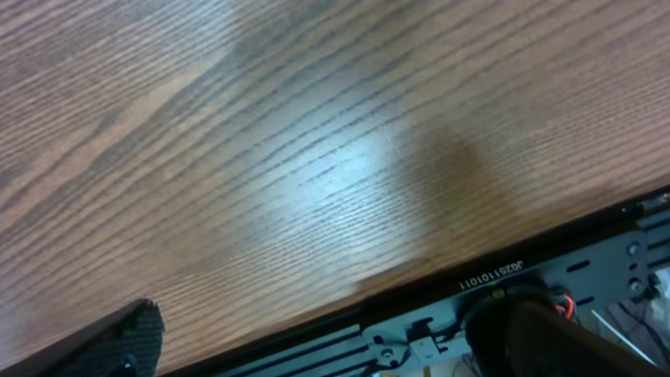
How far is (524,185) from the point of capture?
0.802 ft

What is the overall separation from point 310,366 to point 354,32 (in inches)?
9.99

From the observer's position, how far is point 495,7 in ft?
0.605

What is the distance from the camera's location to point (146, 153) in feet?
0.699

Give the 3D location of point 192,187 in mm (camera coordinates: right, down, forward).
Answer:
(-87, 0, 228)

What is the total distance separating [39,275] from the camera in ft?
0.840

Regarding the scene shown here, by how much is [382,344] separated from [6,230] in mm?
264

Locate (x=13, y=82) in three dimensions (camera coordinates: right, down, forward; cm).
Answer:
(-16.4, -5.4, 18.7)

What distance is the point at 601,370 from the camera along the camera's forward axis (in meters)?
0.065

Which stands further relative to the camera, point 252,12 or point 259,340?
point 259,340

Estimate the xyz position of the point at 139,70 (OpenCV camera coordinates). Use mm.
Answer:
(-100, -60, 188)

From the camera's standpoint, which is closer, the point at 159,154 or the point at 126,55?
the point at 126,55

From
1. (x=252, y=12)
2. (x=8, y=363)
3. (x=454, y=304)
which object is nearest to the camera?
(x=252, y=12)

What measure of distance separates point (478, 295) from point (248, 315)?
0.562 feet

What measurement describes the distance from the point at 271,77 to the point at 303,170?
0.059 metres

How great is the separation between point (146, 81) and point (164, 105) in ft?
0.048

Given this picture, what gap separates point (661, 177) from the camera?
0.816 ft

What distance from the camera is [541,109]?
0.709 ft

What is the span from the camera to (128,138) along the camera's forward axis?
0.208 m

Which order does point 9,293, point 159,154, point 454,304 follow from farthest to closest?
point 9,293 > point 454,304 > point 159,154

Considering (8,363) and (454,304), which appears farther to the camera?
(8,363)

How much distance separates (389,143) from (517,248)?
0.126 m

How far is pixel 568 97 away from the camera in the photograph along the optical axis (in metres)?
0.213
